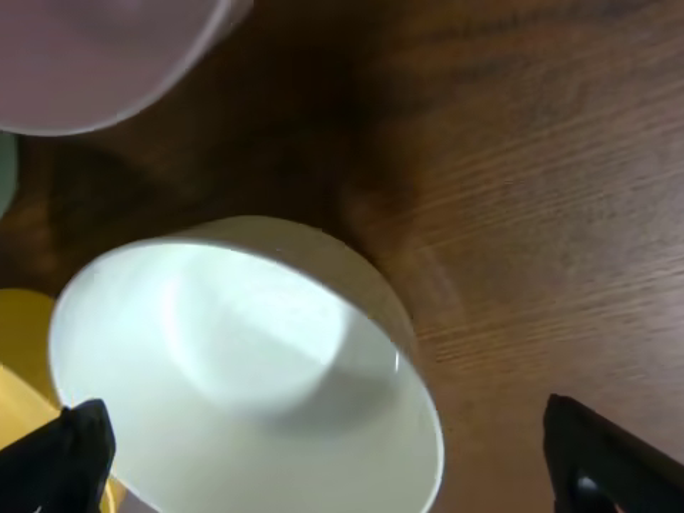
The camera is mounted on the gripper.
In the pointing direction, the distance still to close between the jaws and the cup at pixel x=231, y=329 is 0.076 metres.
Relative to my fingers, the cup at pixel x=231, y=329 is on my left.
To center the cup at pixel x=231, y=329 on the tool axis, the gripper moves 0.033 metres to the left and 0.028 metres down.
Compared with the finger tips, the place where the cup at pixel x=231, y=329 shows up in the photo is higher.
